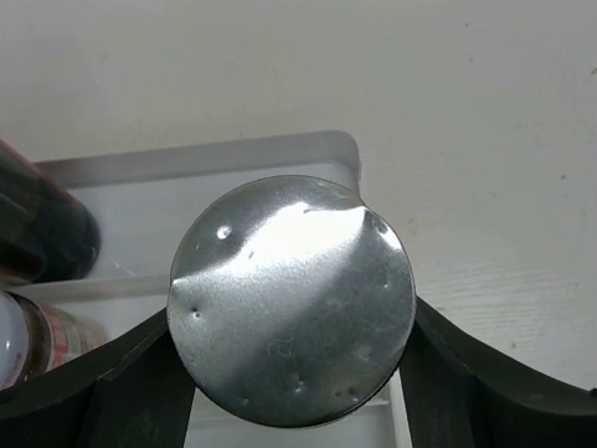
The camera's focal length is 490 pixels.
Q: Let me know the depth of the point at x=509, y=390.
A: 0.073m.
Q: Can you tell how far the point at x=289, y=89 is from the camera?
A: 0.357m.
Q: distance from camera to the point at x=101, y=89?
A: 0.373m.
